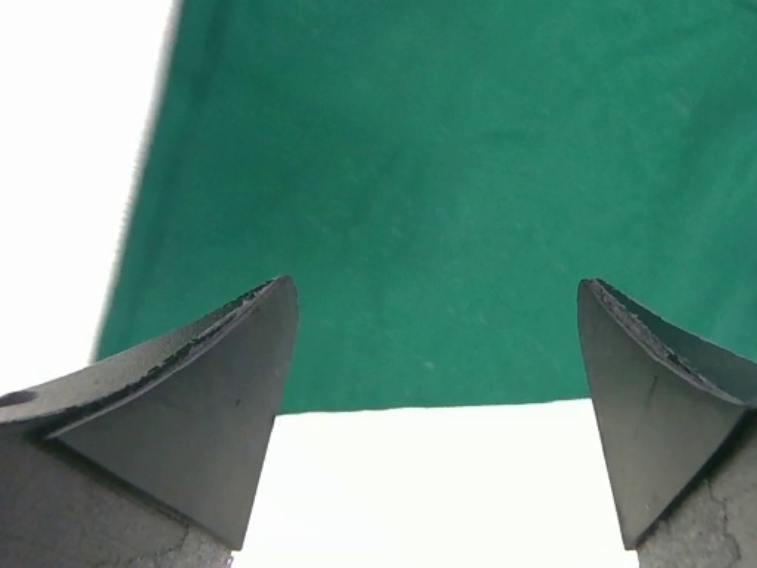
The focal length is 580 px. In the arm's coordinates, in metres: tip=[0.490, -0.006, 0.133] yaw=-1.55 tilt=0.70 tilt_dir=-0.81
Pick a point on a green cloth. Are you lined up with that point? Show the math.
Green cloth: pixel (469, 89)
Going straight down, the gripper lands at: (309, 166)
Gap right in the image ≈ 0.076 m
Gap up in the image ≈ 0.023 m
Image right, in the arm's axes = (cos(yaw), sin(yaw)) = (cos(-1.55), sin(-1.55)) = (0.021, -1.000)
Image up, in the arm's axes = (-sin(yaw), cos(yaw)) = (1.000, 0.021)
Move = gap right * image right + gap up * image up = 0.076 * (0.021, -1.000) + 0.023 * (1.000, 0.021) = (0.025, -0.076) m
Target = tip + move = (0.490, -0.006) + (0.025, -0.076) = (0.515, -0.082) m
Distance to move = sqrt(0.025^2 + (-0.076)^2) = 0.080 m
Lined up (within 0.02 m)? 0.080 >= 0.02, so no
